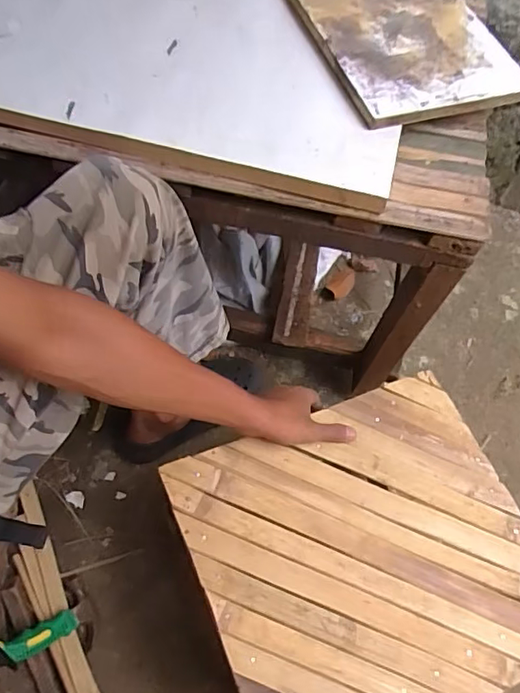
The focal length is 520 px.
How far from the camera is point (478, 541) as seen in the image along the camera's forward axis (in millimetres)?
605

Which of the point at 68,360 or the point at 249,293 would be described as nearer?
the point at 68,360

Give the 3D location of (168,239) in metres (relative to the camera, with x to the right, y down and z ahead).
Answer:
(-0.094, -0.108, 0.533)

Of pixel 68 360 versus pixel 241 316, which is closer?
pixel 68 360

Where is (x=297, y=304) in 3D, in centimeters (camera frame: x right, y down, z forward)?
(6.6, -7.2, 94.3)

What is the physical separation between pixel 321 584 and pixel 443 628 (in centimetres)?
13.7

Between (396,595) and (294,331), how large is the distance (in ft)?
1.567

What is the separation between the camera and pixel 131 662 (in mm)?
739

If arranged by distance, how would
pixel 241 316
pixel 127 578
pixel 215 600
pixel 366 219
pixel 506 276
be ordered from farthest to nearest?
pixel 506 276, pixel 241 316, pixel 127 578, pixel 366 219, pixel 215 600

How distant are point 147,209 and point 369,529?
417 mm

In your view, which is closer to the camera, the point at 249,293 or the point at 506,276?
the point at 249,293

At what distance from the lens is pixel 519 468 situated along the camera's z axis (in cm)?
99.4

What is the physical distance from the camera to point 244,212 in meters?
0.612

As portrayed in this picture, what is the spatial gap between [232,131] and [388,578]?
1.707ft

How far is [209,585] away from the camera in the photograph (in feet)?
1.755

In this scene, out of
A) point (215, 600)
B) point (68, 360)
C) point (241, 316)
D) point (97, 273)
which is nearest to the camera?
point (68, 360)

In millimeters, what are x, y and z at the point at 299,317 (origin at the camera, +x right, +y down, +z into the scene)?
(67, -49, 932)

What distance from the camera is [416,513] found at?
0.609 m

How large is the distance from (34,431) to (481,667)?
0.519 meters

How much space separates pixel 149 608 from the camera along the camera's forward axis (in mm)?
784

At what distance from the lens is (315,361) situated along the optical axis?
1.005 m

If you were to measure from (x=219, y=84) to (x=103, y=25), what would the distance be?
17.3 centimetres

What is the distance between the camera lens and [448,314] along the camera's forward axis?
1146mm
